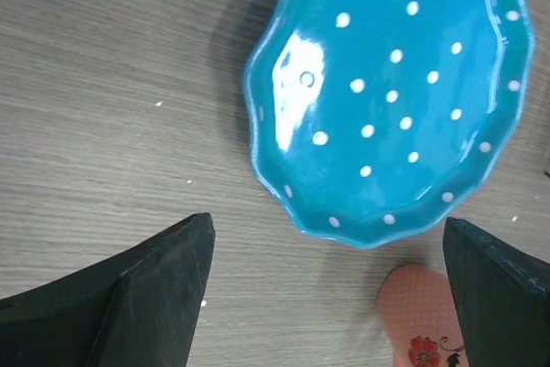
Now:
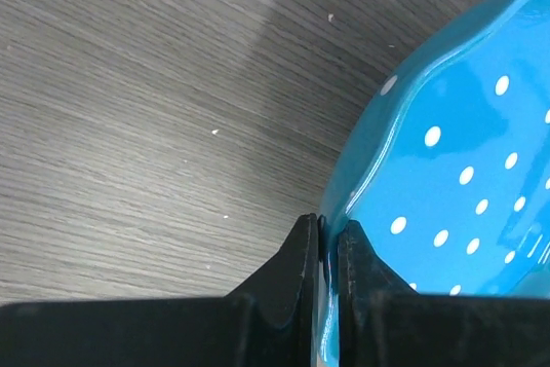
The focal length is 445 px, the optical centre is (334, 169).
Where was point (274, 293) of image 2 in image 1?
on the gripper
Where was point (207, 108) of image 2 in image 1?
[146, 83]
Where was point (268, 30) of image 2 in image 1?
[186, 1]
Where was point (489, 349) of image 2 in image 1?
on the gripper
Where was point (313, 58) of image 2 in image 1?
[236, 20]
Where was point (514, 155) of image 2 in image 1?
[435, 76]
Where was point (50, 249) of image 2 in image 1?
[34, 232]
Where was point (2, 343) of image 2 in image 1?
on the gripper
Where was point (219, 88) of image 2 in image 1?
[153, 63]
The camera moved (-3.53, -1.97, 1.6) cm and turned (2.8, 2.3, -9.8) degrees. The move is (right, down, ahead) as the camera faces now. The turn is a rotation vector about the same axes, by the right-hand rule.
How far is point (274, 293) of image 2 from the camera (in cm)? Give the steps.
Match in image 1: it moves with the camera, so can't triangulate
Depth ≈ 8.2 cm
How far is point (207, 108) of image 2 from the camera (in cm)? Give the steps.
Match in image 1: (146, 83)
Lens distortion: small
With the camera's turn undone = (146, 83) rotated by (-2.8, -2.3, 9.8) degrees = (142, 72)
Shift in x = 142 - 207 = -65 px
Pixels from centre = 142 - 334 = -192 px
Depth = (focal length × move right - pixels from centre × move ahead) / shift = (445 × (-3.53) - (-192) × 1.6) / (-65) = (-1570.85 - (-307.2)) / (-65) = -1263.65 / (-65) = 19.4 cm
